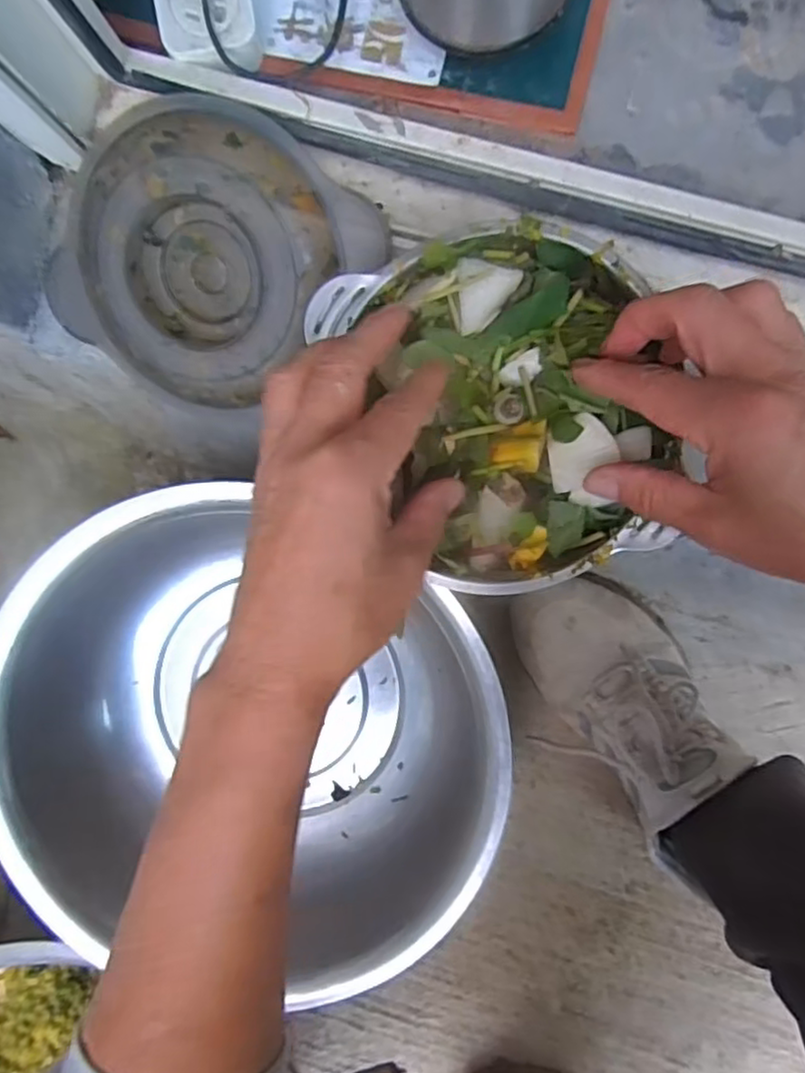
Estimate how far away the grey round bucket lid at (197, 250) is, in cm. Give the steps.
Endpoints: (83, 160), (301, 343)
Real size ~ 16.3 cm
Size in the image = sqrt((301 - 83)**2 + (343 - 160)**2) = 285 px
Focal length ~ 660 px
Depth = focal length * real size / size in the image = 660 * 16.3 / 285 = 37.7 cm
